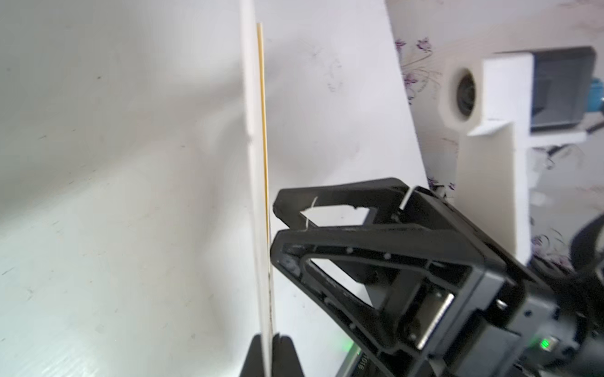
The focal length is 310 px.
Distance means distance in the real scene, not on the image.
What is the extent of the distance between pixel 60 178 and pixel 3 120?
0.032m

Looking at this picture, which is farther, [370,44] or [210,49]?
[370,44]

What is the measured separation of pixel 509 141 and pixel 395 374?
0.108 m

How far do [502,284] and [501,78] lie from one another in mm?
78

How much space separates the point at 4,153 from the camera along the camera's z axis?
0.414ft

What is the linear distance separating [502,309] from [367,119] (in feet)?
0.865

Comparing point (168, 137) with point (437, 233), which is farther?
point (168, 137)

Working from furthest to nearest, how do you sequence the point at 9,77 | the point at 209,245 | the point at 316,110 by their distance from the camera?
the point at 316,110, the point at 209,245, the point at 9,77

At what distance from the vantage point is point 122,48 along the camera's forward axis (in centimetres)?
16.3

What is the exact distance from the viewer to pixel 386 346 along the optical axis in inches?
5.61

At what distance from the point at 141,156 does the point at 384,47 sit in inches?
13.54

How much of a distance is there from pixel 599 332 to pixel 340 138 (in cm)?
22.5

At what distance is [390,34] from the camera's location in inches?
16.36

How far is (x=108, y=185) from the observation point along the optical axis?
158 mm

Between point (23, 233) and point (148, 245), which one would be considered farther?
point (148, 245)

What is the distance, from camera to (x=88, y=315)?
6.00 inches

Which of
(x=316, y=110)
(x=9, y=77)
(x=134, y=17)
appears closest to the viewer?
(x=9, y=77)

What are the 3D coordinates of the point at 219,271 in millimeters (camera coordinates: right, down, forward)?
(-58, 54, 212)

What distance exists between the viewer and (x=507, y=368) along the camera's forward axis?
142mm

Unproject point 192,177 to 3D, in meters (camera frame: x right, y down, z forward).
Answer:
(-0.073, -0.007, 0.196)

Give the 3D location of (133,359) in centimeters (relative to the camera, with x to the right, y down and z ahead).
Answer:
(-9.6, 9.0, 16.9)

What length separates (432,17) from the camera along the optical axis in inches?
17.59

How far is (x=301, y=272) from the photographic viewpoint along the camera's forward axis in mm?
146
